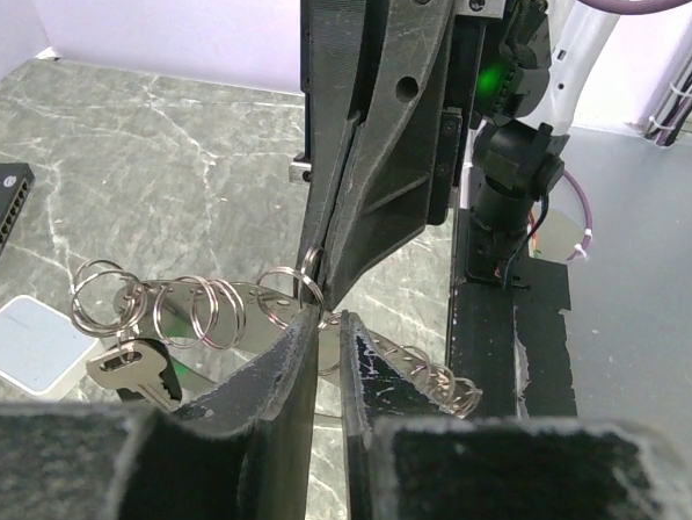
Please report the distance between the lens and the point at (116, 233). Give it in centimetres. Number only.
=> 56.4
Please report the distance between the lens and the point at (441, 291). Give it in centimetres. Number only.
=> 53.2
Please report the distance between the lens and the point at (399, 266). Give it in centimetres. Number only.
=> 55.4
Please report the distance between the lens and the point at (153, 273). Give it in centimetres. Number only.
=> 52.9
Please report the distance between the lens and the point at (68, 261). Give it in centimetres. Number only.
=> 53.3
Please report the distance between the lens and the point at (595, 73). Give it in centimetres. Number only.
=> 72.9
